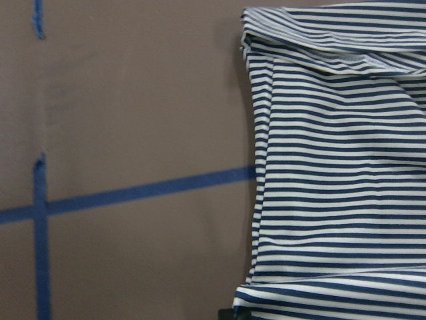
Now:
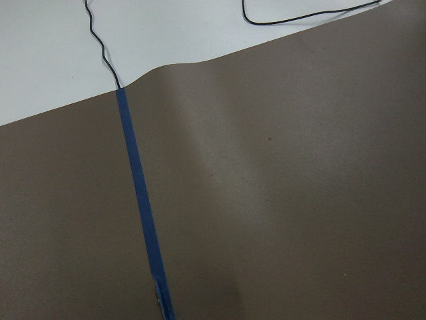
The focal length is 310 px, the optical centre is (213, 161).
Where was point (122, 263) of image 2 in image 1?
out of view
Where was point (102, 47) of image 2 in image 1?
out of view
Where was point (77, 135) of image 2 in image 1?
out of view
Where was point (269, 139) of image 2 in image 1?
out of view
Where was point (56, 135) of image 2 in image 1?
out of view
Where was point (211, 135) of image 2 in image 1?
out of view
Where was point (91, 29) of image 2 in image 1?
out of view
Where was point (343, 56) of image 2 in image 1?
out of view
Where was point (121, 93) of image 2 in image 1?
out of view
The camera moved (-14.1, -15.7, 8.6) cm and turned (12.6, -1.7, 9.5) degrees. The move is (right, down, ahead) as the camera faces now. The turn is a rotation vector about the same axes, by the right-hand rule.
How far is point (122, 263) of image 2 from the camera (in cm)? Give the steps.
Match in image 1: out of view, so can't triangulate
Depth by eye ≈ 23.6 cm
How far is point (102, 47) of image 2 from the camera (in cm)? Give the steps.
Match in image 1: out of view, so can't triangulate
Depth by eye ≈ 52.2 cm
